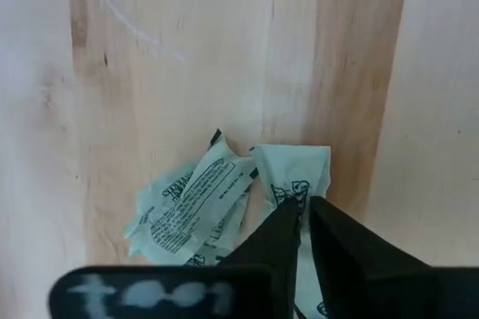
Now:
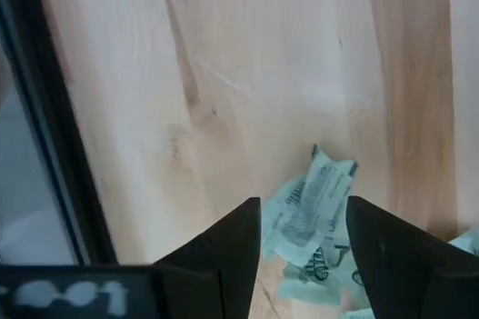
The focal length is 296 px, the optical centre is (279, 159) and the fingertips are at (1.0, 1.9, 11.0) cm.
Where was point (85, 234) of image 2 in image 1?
out of view
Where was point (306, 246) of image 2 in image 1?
[177, 252]
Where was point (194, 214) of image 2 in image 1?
[60, 182]
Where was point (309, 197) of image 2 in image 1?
[192, 193]
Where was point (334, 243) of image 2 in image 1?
[217, 253]
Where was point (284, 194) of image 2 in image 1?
[163, 183]
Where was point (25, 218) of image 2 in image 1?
out of view
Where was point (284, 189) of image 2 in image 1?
[166, 178]
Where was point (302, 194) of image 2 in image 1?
[185, 187]
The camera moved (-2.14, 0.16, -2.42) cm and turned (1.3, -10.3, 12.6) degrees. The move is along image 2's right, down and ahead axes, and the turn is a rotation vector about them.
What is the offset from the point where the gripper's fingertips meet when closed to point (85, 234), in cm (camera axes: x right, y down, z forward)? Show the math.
Same point in image 1: out of view, so can't triangulate
Depth ≈ 20.2 cm
Right of the camera ≈ -13.4 cm
Down from the camera ≈ 5.2 cm
From the fingertips = (right, down, depth) - fingertips = (-13.4, 5.2, 20.2) - (1.0, 1.9, 11.0) = (-14.4, 3.3, 9.2) cm
Between the fingers? no
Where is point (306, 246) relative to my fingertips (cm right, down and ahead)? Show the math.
Same point in image 1: (177, 252)
Lens distortion: small
With the camera's turn undone = (177, 252) rotated by (-1.3, 10.3, -12.6) degrees = (255, 269)
Shift in x = 255 - 306 = -51 px
Pixels from centre = 255 - 279 = -24 px
Depth = (focal length × move right - pixels from centre × move ahead) / shift = (296 × (-2.14) - (-24) × (-2.42)) / (-51) = (-633.44 - 58.08) / (-51) = -691.52 / (-51) = 13.6 cm
Right of the camera = (x - centre x) × depth / focal length = (306 - 279) × 13.6 / 296 = 1.2 cm
Down from the camera = (y - centre y) × depth / focal length = (246 - 159) × 13.6 / 296 = 4.0 cm
From the fingertips = (right, down, depth) - fingertips = (1.2, 4.0, 13.6) - (1.0, 1.9, 11.0) = (0.2, 2.1, 2.6) cm
Between the fingers? no
